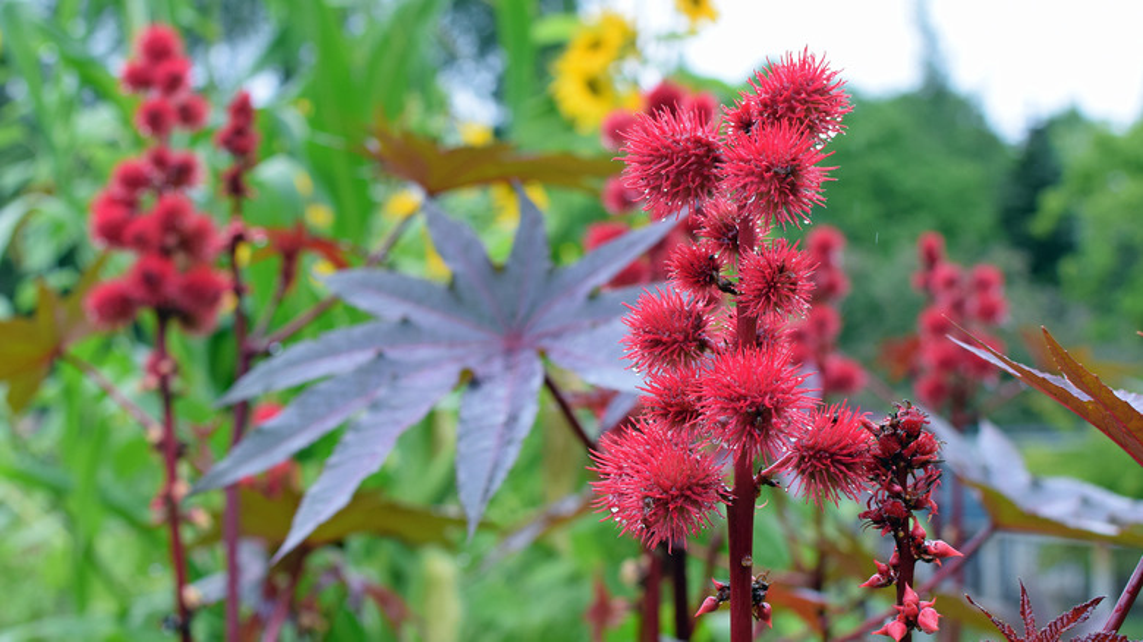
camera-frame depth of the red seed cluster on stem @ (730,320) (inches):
13
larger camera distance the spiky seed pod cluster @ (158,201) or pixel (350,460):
spiky seed pod cluster @ (158,201)
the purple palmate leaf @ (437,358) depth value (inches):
20
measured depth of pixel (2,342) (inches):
26
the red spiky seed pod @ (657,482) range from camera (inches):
12
